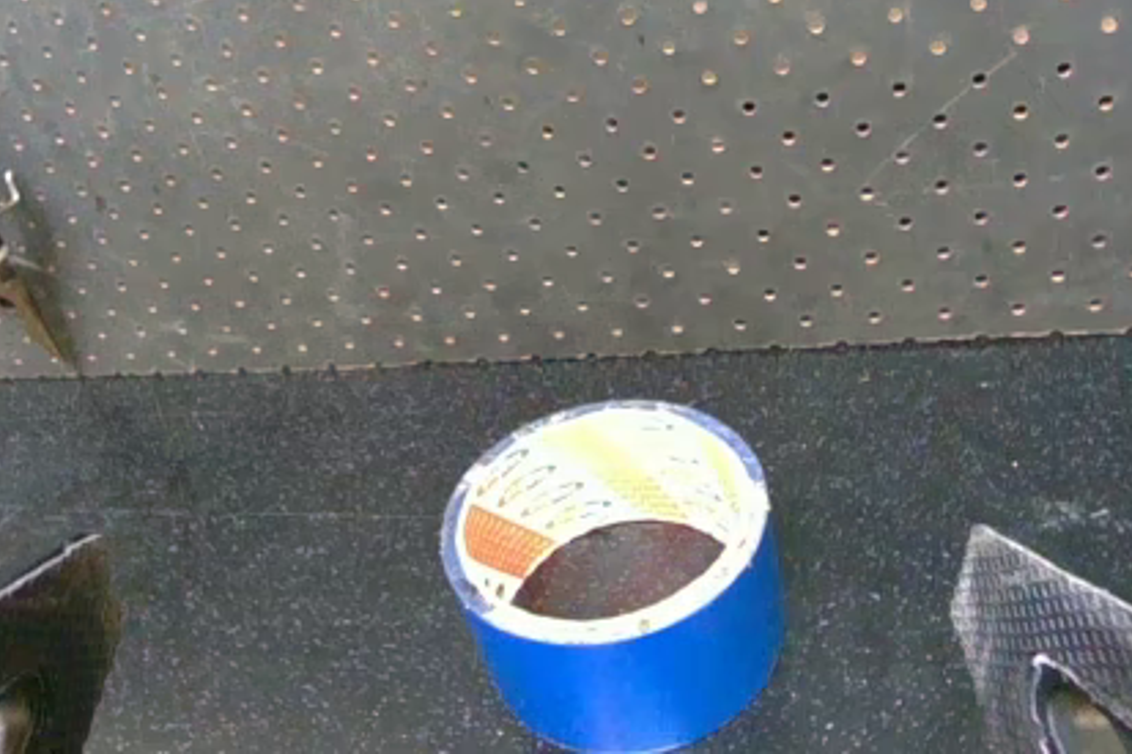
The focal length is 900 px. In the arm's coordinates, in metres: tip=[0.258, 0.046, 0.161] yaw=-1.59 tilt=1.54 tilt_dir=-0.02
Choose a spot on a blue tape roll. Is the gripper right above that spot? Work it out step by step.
Blue tape roll: at (609, 574)
Where the gripper would land: below the image
Error right in the image: about -0.014 m
Error up in the image: about 0.132 m
Image right, in the arm's axes = (cos(yaw), sin(yaw)) = (cos(-1.59), sin(-1.59)) = (-0.019, -1.000)
Image up, in the arm's axes = (-sin(yaw), cos(yaw)) = (1.000, -0.019)
Move = error right * image right + error up * image up = -0.014 * (-0.019, -1.000) + 0.132 * (1.000, -0.019) = (0.132, 0.011) m
Target = tip + move = (0.258, 0.046) + (0.132, 0.011) = (0.390, 0.057) m
Length of the move = sqrt(0.132^2 + 0.011^2) = 0.132 m
Lined up (within 0.02 m)? 0.132 >= 0.02, so no
